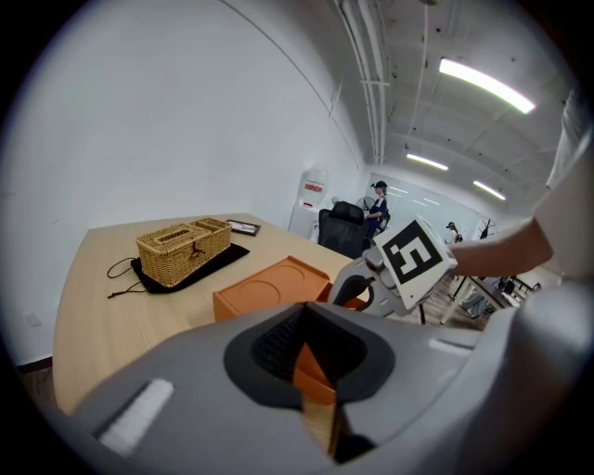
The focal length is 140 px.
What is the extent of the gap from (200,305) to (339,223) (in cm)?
121.4

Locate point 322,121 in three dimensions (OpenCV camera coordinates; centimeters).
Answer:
(28.1, -137.2, 138.1)

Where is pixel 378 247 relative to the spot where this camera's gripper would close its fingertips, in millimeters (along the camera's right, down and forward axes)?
(88, -40, 47)

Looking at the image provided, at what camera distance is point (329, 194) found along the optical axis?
2328 mm

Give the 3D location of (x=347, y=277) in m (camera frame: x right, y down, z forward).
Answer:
(0.076, 0.065, 0.208)

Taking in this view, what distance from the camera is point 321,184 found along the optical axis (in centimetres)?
143.4

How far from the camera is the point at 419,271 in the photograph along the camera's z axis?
0.107 meters

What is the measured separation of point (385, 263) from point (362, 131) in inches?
146.95

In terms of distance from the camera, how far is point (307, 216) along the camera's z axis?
1.542 meters

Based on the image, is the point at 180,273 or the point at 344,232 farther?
the point at 344,232

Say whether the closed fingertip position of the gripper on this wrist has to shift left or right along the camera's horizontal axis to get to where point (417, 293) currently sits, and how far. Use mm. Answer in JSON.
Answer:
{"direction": "right", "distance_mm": 106}

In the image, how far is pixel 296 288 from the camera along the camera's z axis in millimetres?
298

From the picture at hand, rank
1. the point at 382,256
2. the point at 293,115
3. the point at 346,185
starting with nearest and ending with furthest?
the point at 382,256, the point at 293,115, the point at 346,185

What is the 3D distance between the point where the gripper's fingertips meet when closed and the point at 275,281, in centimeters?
20.5

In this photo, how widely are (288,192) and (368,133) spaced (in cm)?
329.1

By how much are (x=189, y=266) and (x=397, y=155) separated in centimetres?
557.3

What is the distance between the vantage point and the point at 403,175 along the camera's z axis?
3753 millimetres

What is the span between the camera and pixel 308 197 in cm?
151.8

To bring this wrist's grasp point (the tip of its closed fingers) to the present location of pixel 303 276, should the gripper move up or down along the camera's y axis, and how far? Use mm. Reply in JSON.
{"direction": "down", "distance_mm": 49}

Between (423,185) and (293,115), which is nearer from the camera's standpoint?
(293,115)

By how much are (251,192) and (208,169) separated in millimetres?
384

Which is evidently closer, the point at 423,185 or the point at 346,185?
the point at 346,185

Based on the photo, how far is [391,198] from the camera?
4.041 m

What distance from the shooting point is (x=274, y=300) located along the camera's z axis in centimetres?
25.0

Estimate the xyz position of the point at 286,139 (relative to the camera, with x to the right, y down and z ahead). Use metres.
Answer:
(-0.111, -0.856, 1.083)

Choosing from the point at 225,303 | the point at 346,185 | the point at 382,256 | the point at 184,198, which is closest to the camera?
the point at 382,256

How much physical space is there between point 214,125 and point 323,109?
1.359m
